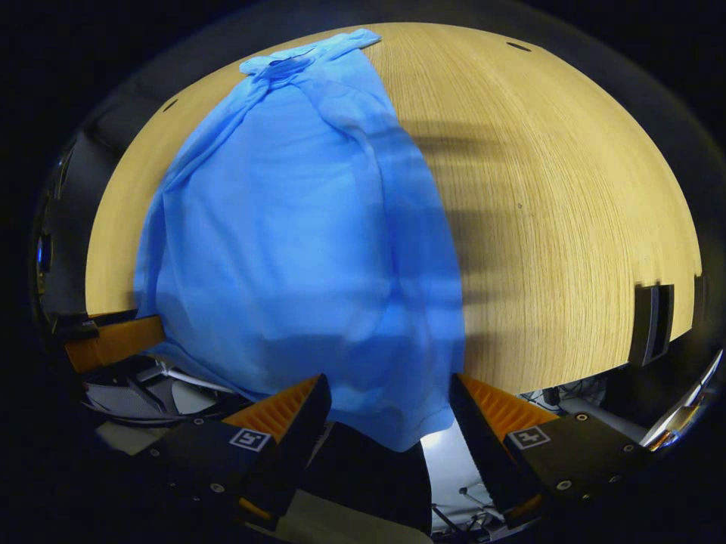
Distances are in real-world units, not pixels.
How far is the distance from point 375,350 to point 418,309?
35 millimetres

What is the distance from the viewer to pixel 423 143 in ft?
0.459

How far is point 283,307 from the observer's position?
13.7 centimetres

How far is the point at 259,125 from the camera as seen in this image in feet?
0.553

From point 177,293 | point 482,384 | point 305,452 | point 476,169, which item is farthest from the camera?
point 177,293

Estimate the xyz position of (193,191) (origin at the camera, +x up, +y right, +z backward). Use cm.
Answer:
(8.0, -15.1, -16.3)

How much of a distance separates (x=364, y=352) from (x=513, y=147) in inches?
7.29

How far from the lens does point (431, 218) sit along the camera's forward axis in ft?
0.412

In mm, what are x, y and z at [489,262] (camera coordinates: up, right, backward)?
(6, 70, -121)

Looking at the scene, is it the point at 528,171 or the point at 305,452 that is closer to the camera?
the point at 305,452

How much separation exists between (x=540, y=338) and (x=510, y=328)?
0.023 meters

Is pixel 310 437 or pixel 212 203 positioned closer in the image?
pixel 310 437

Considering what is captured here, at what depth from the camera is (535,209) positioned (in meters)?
0.118

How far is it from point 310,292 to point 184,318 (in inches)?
4.55

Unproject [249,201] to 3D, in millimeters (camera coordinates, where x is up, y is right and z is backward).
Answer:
(56, -80, -150)

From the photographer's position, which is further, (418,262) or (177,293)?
(177,293)

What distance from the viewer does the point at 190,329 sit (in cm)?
14.7

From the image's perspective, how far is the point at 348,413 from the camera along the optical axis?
0.125 m

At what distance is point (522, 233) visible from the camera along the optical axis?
4.67 inches

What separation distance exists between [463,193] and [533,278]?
0.233ft

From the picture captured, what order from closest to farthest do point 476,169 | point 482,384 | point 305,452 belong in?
point 305,452, point 482,384, point 476,169

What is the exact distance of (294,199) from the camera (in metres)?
0.144

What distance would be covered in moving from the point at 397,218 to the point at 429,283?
0.144 feet
